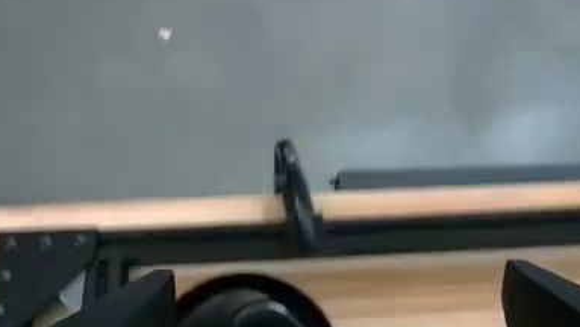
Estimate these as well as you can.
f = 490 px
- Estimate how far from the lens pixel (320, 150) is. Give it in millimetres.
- The camera is 1358 mm from pixel (320, 150).
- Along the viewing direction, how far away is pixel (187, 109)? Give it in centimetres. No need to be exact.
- It's roughly 142 cm from the lens.
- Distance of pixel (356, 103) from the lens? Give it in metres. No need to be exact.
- Approximately 1.45 m.
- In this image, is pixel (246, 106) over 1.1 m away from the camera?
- Yes
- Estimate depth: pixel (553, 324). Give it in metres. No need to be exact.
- I'd estimate 0.08 m.
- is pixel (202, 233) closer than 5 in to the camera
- No
